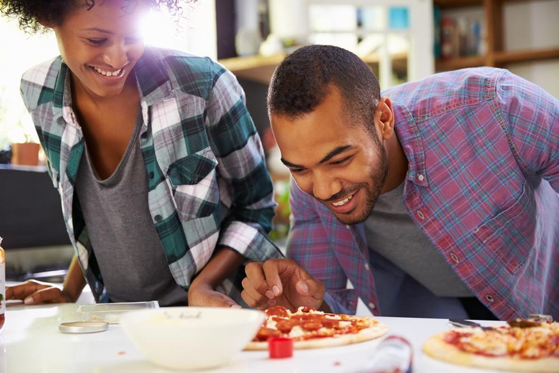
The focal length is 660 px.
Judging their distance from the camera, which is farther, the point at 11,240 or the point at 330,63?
the point at 11,240

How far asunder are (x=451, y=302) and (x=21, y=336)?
1.10 meters

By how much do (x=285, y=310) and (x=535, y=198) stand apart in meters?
0.77

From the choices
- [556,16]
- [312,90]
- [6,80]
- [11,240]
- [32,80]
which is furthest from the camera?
[556,16]

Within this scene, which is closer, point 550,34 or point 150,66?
point 150,66

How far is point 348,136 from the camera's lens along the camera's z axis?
1.31 m

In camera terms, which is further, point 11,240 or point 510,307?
point 11,240

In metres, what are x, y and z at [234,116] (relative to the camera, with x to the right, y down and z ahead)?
(-0.10, -0.16, 1.52)

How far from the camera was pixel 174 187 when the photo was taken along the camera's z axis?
1.46 m

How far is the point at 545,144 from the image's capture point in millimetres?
1380

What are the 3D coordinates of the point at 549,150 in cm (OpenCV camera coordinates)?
(57, -7, 138)

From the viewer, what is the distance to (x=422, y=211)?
4.91 feet

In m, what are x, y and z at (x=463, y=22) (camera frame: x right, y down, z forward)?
(1.16, -1.03, 4.13)

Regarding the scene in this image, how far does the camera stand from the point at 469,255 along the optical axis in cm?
147

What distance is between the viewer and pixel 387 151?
150 centimetres

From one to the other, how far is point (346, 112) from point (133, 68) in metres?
0.52

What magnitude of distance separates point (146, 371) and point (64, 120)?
88cm

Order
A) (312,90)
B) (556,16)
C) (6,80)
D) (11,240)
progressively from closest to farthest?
(312,90), (11,240), (6,80), (556,16)

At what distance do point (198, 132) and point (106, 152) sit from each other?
228 mm

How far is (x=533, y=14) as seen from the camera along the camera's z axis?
13.2ft

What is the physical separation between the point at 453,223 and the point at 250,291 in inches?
20.2

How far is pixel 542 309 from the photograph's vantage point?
160cm

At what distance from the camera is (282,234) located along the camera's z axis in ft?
10.8
